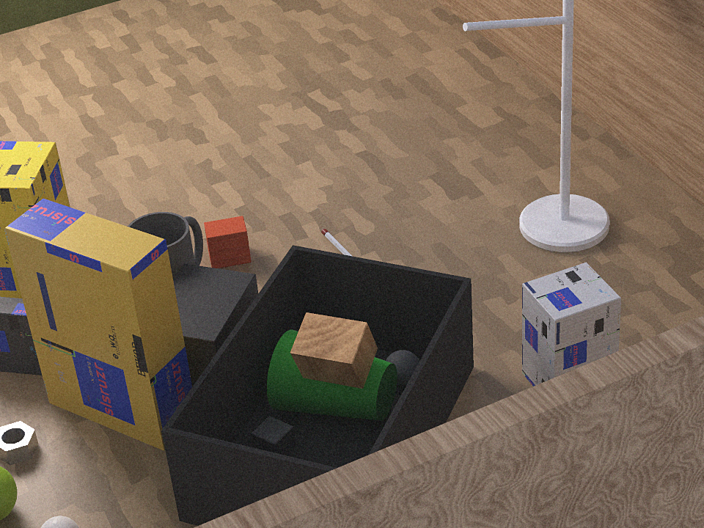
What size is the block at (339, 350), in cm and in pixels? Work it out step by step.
True size ≈ 8.2 cm
Edge pixels: (294, 342), (374, 357)
Apparent size = √((374 - 294)² + (357 - 342)²) = 81 px
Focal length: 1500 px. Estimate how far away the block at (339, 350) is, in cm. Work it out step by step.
Depth = focal length × true size / apparent size = 1500 × 8.2 / 81 = 151.9 cm
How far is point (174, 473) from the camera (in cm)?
141.0
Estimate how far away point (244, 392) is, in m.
1.531
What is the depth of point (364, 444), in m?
1.515
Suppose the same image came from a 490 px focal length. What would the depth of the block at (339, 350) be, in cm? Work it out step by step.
Depth = focal length × true size / apparent size = 490 × 8.2 / 81 = 49.6 cm
